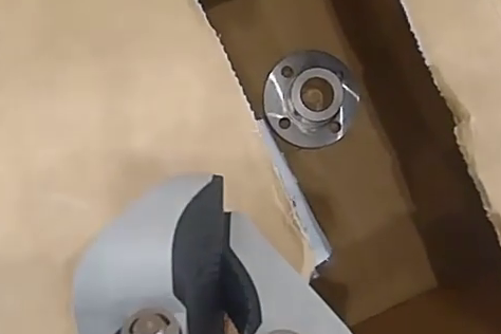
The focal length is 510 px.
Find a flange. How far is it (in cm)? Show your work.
Pixel: (309, 98)
Opposite edges: (311, 51), (311, 149)
Size in pixels = 149 − 51 = 98 px
True size ≈ 5.7 cm
Depth = focal length × true size / size in pixels = 510 × 5.7 / 98 = 29.7 cm
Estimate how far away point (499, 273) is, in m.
0.29
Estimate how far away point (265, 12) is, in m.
0.30
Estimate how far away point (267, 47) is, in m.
0.30
